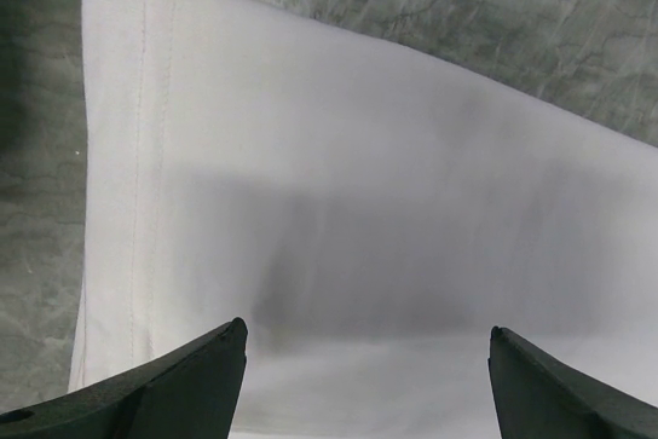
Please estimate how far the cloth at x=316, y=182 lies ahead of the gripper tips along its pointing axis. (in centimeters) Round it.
4 cm
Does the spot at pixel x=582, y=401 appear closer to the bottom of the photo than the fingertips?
yes
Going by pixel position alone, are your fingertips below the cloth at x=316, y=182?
yes
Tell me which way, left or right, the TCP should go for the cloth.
left
